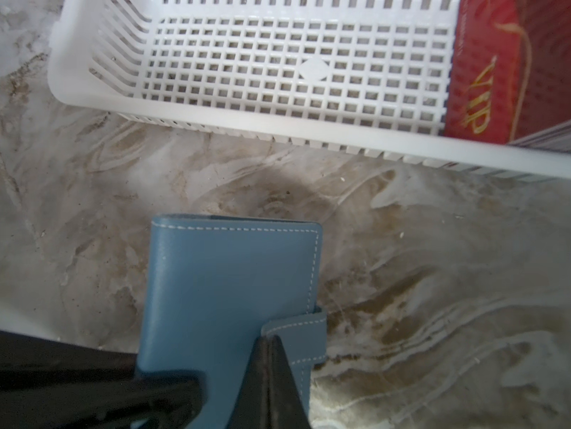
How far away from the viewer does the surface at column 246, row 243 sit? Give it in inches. 3.5 inches
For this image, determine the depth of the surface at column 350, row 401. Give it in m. 0.124 meters
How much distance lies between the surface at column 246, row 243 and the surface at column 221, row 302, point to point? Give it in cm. 2.2 centimeters
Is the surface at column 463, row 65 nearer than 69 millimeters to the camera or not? No
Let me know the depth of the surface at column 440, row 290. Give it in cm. 12.4 centimeters
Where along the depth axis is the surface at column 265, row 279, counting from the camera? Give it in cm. 9.4 centimeters
